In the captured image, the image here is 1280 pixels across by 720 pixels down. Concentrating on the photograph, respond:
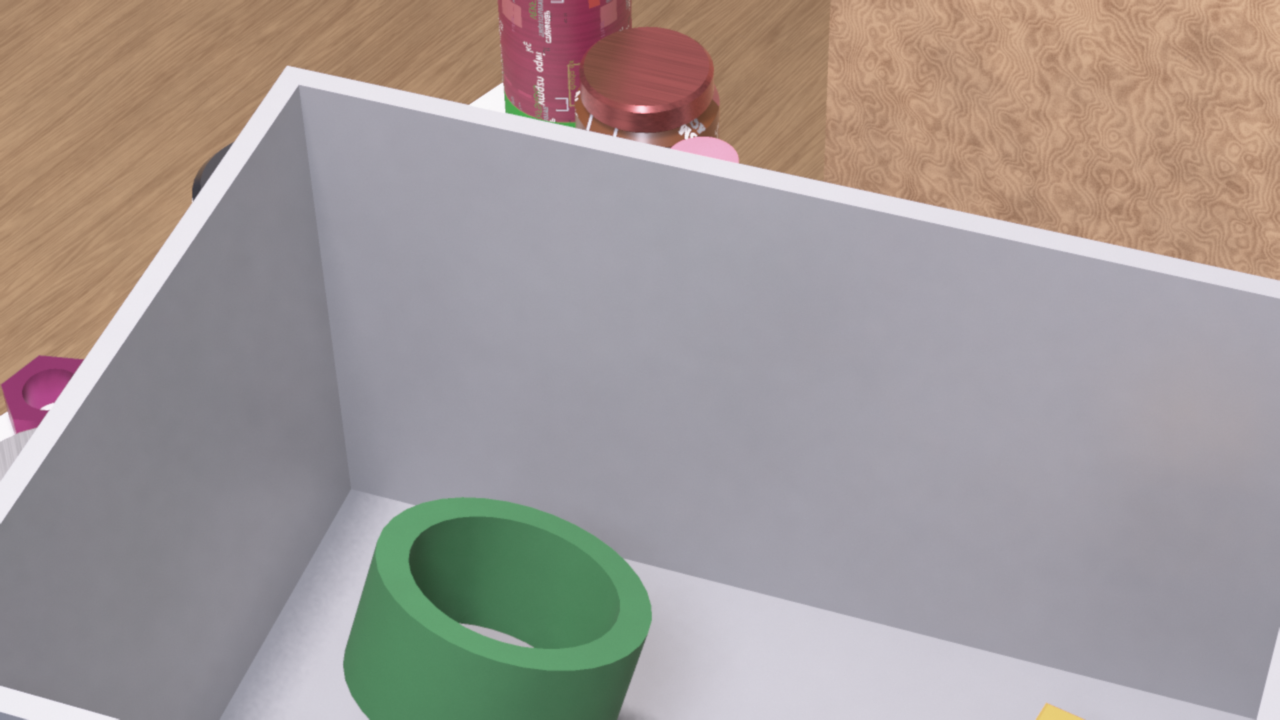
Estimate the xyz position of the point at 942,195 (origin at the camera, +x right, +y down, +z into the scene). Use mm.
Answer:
(172, -94, 1633)

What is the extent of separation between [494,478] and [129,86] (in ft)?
5.092

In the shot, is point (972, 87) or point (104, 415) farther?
point (972, 87)

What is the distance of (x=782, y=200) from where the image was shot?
999mm

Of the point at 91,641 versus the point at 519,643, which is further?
the point at 519,643

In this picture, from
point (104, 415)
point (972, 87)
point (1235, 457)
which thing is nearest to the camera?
point (104, 415)

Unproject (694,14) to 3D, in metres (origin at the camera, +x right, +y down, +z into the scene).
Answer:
(0.051, -0.324, 2.686)

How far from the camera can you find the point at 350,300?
3.651 ft

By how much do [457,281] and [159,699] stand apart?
0.626ft

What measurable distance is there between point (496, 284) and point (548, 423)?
7.2 cm

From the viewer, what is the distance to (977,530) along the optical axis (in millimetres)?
1081

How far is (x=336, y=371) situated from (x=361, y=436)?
3.6 cm

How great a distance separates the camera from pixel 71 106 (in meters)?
2.606

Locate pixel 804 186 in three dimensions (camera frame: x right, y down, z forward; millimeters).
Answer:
(57, -60, 997)

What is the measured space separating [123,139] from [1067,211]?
122.1 centimetres

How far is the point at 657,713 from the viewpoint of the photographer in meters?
1.108

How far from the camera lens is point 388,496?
1189 millimetres

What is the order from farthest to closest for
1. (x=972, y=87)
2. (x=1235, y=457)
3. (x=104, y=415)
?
(x=972, y=87) → (x=1235, y=457) → (x=104, y=415)

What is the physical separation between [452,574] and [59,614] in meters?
0.151

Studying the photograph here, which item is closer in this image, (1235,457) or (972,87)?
(1235,457)

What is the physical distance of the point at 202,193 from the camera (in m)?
0.999

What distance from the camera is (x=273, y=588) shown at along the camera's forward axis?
1.133 m

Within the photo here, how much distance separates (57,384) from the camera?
1229mm
